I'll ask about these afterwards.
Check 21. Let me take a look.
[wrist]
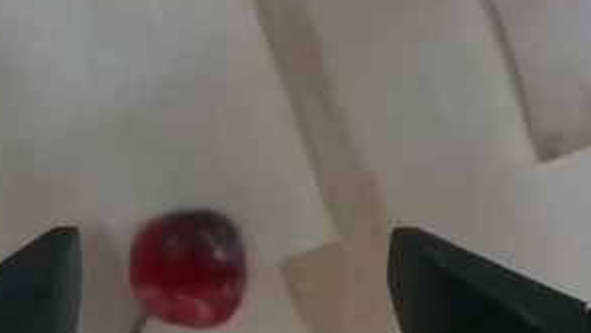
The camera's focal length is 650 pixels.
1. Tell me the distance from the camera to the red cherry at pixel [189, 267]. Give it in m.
0.123 metres
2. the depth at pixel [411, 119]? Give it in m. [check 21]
0.137 metres
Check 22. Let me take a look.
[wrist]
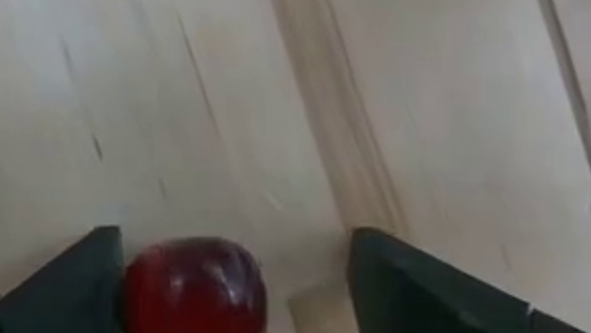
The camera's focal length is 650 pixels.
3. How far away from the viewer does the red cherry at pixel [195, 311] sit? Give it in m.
0.096 metres
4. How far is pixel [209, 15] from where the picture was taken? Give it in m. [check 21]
0.130 metres
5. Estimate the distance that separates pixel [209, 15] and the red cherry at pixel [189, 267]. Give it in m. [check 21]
0.050 metres
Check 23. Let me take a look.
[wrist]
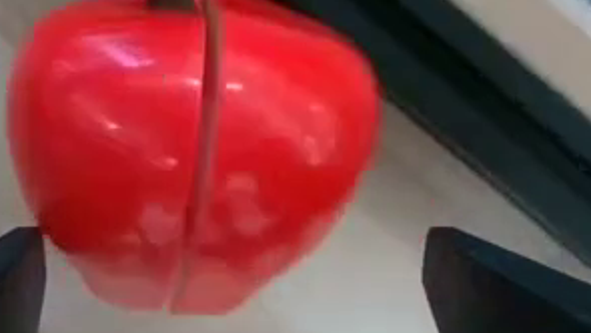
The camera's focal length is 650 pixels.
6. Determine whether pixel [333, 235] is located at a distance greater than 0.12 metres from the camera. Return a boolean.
true
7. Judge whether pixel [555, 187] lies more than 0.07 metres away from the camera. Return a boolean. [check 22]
true
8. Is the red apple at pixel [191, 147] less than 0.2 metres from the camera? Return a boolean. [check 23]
true
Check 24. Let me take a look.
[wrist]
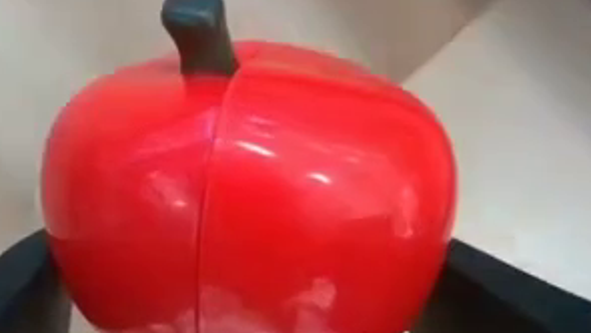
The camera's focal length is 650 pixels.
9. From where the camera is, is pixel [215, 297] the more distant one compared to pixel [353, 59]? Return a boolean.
false
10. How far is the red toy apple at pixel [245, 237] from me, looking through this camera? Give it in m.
0.078 metres
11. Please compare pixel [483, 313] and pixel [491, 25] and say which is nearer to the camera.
pixel [483, 313]
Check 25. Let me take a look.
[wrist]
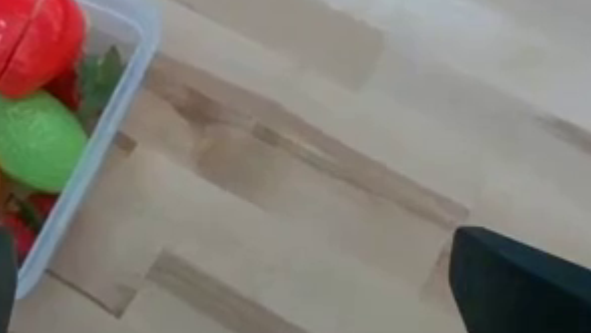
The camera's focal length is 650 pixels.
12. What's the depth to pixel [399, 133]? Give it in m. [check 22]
0.114 metres
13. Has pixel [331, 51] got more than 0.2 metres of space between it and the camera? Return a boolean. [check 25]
true
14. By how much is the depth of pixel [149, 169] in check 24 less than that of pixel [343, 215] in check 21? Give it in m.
0.058 metres
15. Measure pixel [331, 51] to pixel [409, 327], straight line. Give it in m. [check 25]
0.161 metres
